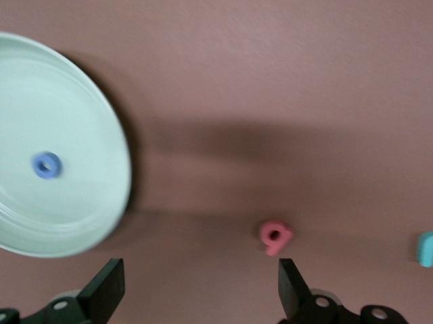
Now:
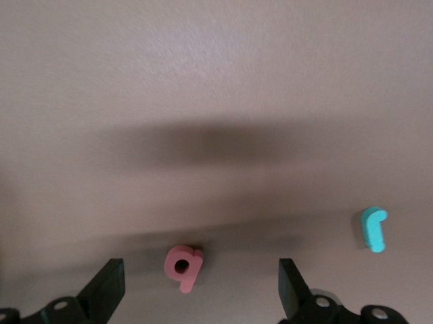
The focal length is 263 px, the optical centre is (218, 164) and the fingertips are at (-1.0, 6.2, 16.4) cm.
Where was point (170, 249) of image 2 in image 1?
[268, 220]
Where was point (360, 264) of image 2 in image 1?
[407, 273]
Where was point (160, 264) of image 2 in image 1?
[258, 229]
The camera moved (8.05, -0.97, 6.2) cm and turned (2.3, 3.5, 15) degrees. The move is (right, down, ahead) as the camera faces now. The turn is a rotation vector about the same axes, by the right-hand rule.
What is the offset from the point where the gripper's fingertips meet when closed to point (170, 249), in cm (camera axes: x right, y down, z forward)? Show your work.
Match in image 1: (268, 220)
Lens distortion: small
Without the rotation = (268, 220) rotated by (-2.3, -3.5, -15) degrees = (266, 218)
Parallax in x = 266 - 170 = 96 px
Pixels from centre = 266 - 218 = 48 px
Depth = (focal length * move right - pixels from centre * move ahead) / parallax = (263 * 8.05 - 48 * 6.2) / 96 = (2117.15 - 297.6) / 96 = 1819.55 / 96 = 19.0 cm
Right of the camera = (x - centre x) * depth / focal length = (170 - 218) * 19.0 / 263 = -3.5 cm
Down from the camera = (y - centre y) * depth / focal length = (249 - 164) * 19.0 / 263 = 6.1 cm
Offset = (right, down, depth) - fingertips = (-3.5, 6.1, 19.0) - (-1.0, 6.2, 16.4) = (-2.5, -0.1, 2.6) cm
Between the fingers? no
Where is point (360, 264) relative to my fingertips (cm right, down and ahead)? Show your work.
Match in image 1: (407, 273)
Lens distortion: small
Without the rotation = (407, 273) rotated by (-2.3, -3.5, -15) degrees = (408, 231)
Parallax in x = 408 - 360 = 48 px
Pixels from centre = 408 - 218 = 190 px
Depth = (focal length * move right - pixels from centre * move ahead) / parallax = (263 * 8.05 - 190 * 6.2) / 48 = (2117.15 - 1178) / 48 = 939.15 / 48 = 19.6 cm
Right of the camera = (x - centre x) * depth / focal length = (360 - 218) * 19.6 / 263 = 10.6 cm
Down from the camera = (y - centre y) * depth / focal length = (264 - 164) * 19.6 / 263 = 7.5 cm
Offset = (right, down, depth) - fingertips = (10.6, 7.5, 19.6) - (-1.0, 6.2, 16.4) = (11.6, 1.3, 3.2) cm
Between the fingers? no
